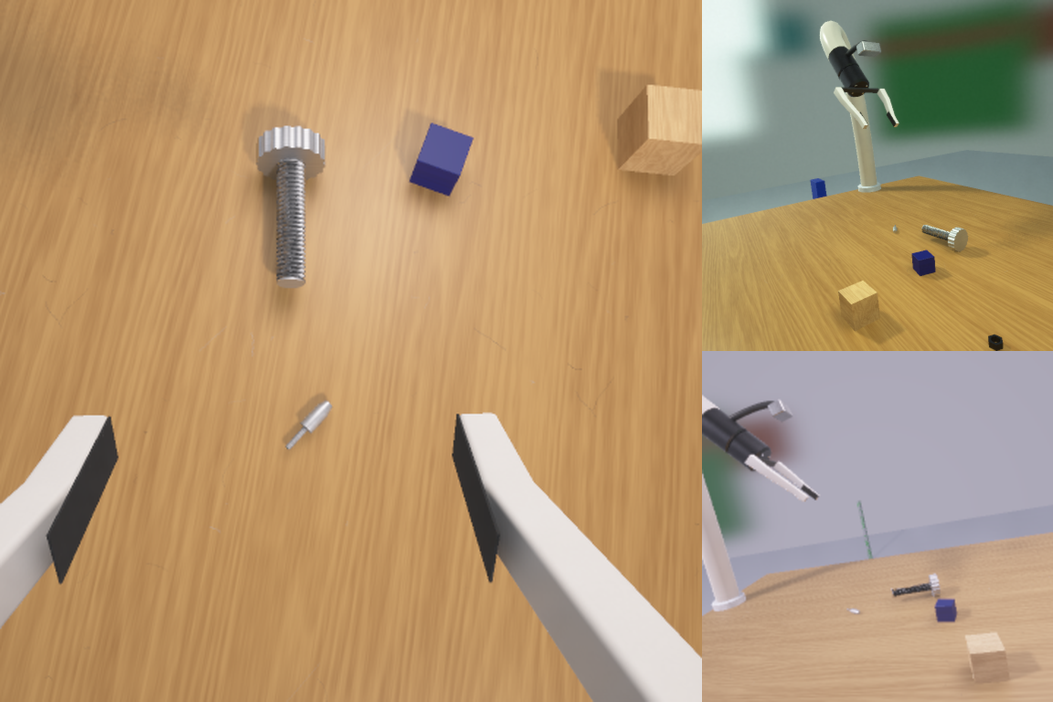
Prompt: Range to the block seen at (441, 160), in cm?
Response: approx. 44.8 cm

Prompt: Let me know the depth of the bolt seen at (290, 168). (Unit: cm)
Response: approx. 43.4 cm

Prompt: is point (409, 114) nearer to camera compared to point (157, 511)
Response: no

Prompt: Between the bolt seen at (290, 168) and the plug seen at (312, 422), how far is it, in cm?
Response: approx. 16.9 cm

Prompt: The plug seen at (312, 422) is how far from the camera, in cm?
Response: approx. 41.9 cm

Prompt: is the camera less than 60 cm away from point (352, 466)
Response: yes

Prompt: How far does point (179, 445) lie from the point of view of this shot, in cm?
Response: approx. 41.7 cm

